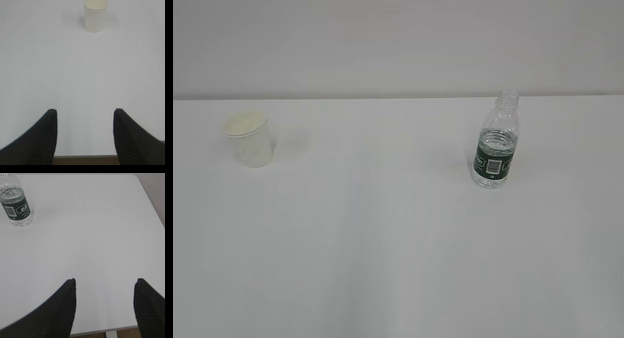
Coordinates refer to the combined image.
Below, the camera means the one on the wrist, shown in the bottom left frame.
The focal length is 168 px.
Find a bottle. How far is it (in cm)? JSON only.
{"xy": [13, 203], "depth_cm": 41.4}
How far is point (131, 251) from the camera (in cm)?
44.3
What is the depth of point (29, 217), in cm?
47.4
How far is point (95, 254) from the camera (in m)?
0.427
